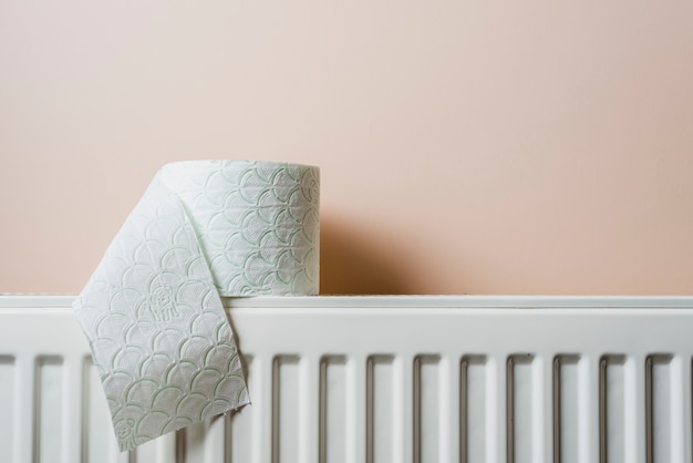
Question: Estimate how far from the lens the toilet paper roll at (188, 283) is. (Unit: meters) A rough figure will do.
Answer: 0.77 m.

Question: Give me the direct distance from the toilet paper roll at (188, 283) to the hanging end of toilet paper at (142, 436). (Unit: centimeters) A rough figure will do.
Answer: 11 cm.

